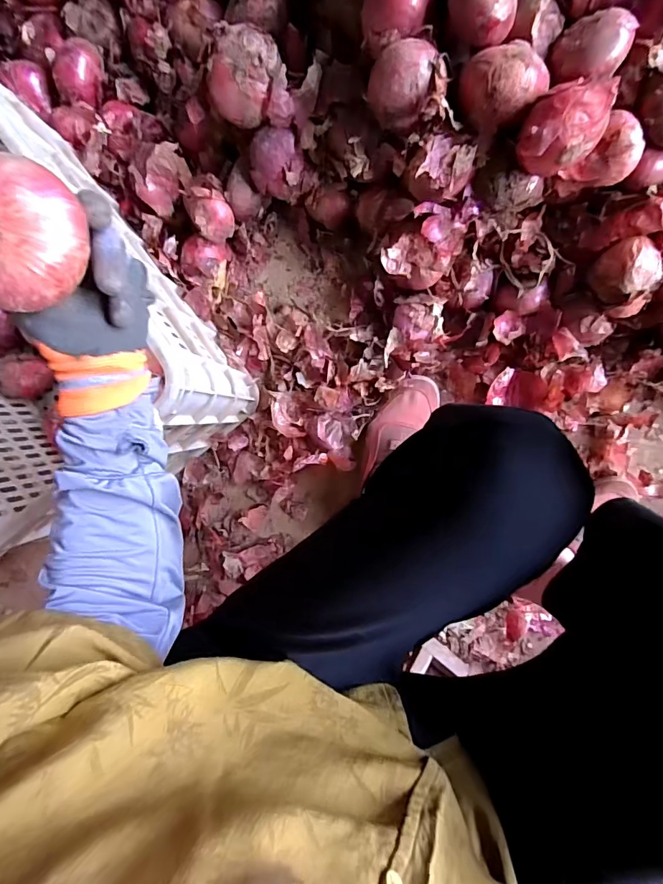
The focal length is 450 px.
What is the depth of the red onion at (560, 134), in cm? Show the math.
Opposite edges: (589, 80), (540, 177)
Actual size ~ 11.4 cm
Size in pixels = sqrt((589 - 540)**2 + (177 - 80)**2) = 109 px
Distance = focal length * actual size / size in pixels = 450 * 11.4 / 109 = 47.1 cm
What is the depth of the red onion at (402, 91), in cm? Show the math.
Opposite edges: (406, 38), (406, 130)
Actual size ~ 10.1 cm
Size in pixels = 130 - 38 = 92 px
Distance = focal length * actual size / size in pixels = 450 * 10.1 / 92 = 49.4 cm
